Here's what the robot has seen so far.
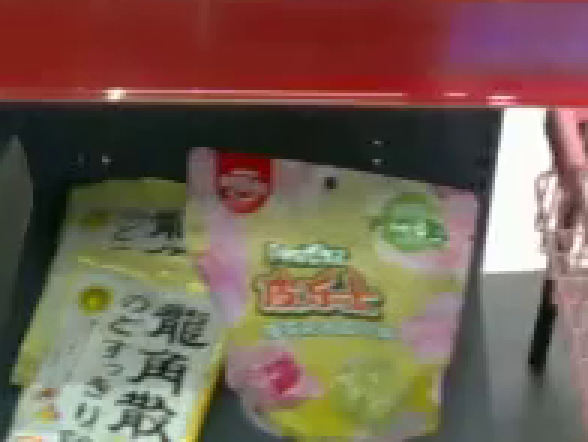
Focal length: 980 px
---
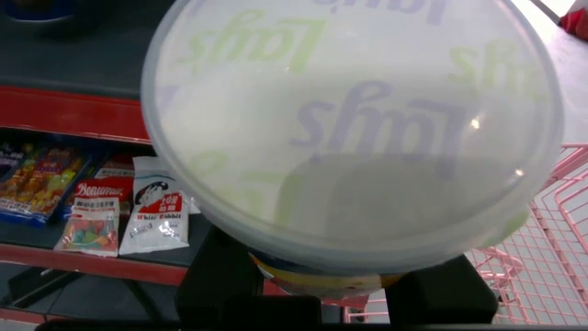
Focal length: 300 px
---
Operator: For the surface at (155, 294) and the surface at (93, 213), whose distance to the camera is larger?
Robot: surface at (155, 294)
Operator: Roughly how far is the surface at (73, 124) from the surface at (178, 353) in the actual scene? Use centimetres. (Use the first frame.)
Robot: 21
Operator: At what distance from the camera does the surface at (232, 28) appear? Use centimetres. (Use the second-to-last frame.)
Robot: 32
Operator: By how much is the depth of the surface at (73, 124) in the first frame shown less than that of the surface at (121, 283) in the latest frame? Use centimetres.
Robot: 18
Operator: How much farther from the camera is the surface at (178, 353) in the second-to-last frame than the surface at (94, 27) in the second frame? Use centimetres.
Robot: 33
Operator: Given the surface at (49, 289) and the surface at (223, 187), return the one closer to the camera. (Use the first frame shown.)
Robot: surface at (223, 187)
